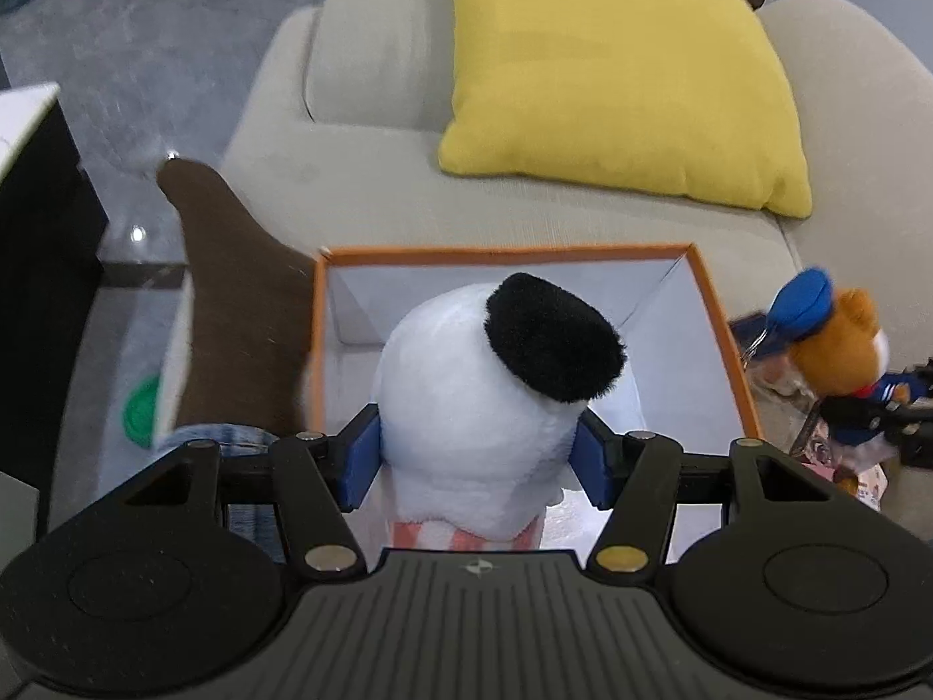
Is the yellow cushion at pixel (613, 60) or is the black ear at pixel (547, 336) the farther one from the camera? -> the yellow cushion
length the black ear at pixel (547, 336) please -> ~1.5 in
